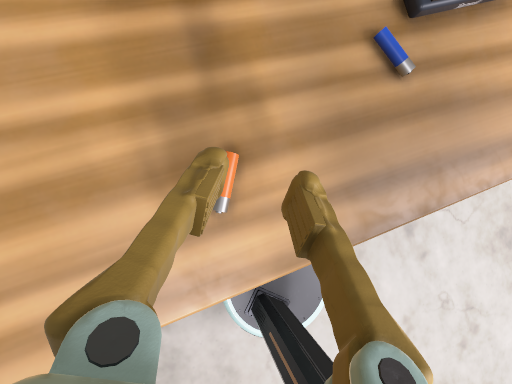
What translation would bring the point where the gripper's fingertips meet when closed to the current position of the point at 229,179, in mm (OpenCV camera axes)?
(-22, -6, 65)

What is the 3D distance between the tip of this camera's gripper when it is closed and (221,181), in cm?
2.1

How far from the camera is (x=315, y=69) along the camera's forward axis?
0.236 metres

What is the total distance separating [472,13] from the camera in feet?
0.921

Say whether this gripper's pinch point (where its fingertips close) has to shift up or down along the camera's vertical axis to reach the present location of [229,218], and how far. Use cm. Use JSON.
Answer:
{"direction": "down", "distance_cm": 2.7}

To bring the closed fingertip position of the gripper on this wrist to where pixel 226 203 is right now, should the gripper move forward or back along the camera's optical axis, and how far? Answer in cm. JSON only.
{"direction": "forward", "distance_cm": 6.5}

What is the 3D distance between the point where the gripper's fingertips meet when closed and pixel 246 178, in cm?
8.3

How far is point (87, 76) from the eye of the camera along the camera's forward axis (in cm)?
19.4

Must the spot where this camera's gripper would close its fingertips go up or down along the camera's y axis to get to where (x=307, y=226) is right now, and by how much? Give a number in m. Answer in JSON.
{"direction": "down", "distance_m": 0.019}

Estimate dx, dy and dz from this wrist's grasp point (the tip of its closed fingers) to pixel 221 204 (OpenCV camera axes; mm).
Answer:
(-28, 14, 63)

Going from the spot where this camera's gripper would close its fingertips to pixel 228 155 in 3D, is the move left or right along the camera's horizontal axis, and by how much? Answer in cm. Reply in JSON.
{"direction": "left", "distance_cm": 2.3}

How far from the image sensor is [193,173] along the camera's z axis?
0.109m

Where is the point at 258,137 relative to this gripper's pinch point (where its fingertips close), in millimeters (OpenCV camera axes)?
(2, -44, 86)

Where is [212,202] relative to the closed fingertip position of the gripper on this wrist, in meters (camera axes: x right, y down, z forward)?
(-0.020, 0.009, -0.022)

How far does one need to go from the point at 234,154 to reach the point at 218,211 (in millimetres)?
48

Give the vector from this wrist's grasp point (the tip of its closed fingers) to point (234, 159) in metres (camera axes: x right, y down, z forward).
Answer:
(-0.018, -0.022, 0.067)

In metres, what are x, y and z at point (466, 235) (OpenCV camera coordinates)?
(1.137, 0.235, 1.337)

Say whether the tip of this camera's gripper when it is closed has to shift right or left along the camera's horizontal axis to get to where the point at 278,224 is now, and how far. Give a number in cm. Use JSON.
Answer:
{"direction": "right", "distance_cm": 2.0}
